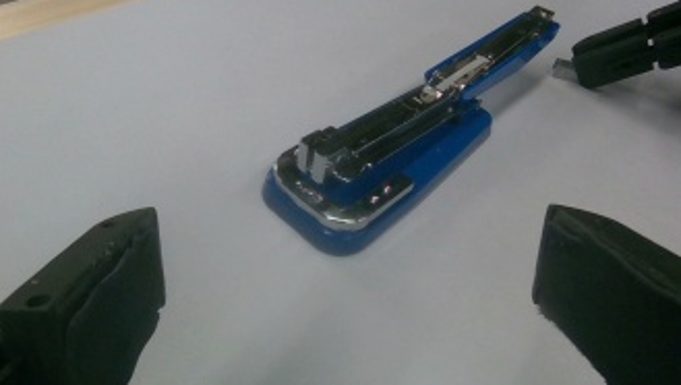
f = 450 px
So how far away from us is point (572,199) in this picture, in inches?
9.2 in

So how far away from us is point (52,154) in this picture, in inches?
8.3 in

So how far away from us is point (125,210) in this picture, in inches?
7.6 in

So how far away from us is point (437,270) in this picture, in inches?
7.6 in

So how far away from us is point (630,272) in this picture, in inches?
2.9 in

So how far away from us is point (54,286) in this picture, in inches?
2.5 in

